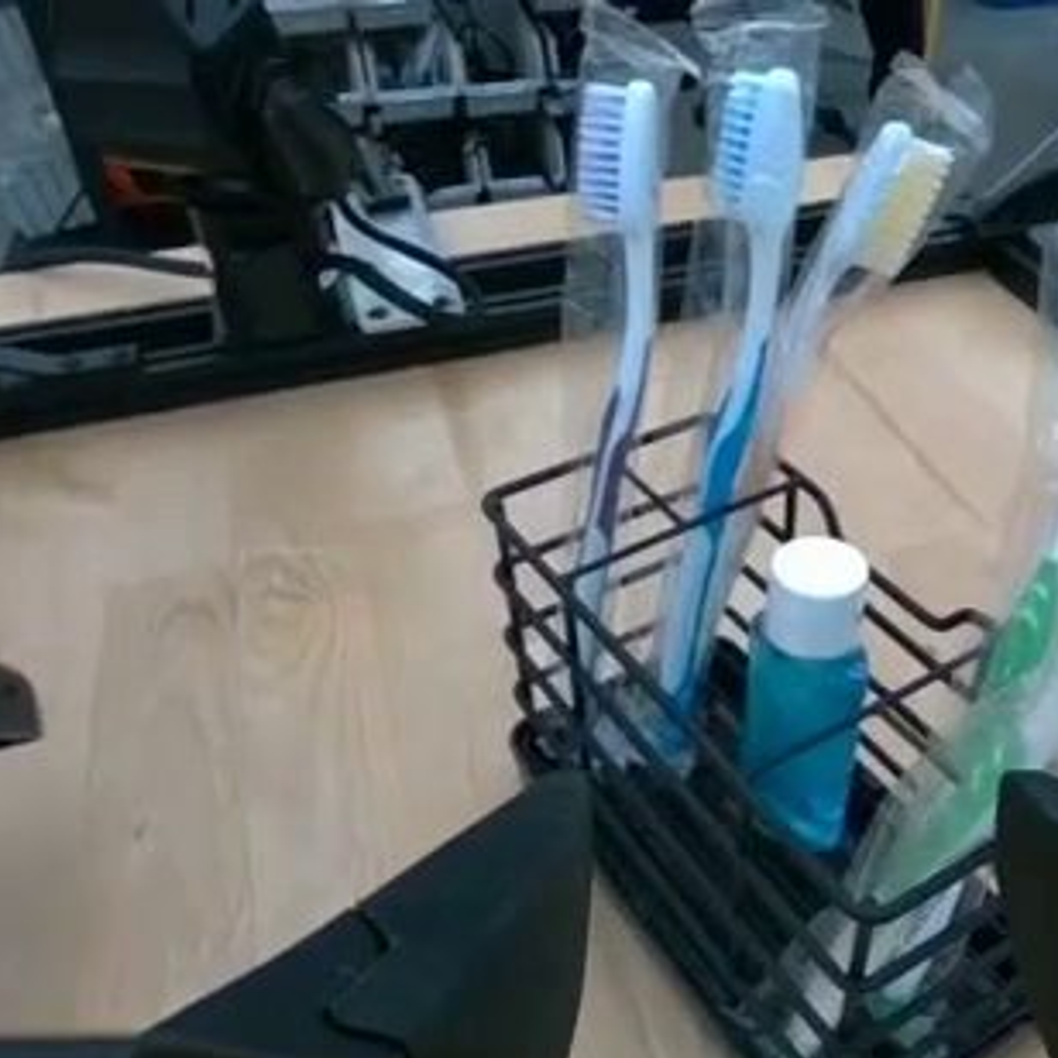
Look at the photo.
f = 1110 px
Q1. Is the white cap at (822, 568) narrow enough to fit between gripper fingers opened all the way to 48mm?
Options: No | Yes
A1. Yes

Q2. In camera-relative terms, what left/right, up/down and forward/back movement carries the blue bottle at (805, 640) to the position of the white cap at (822, 568)?
A2. right: 4mm, up: 16mm and back: 2mm

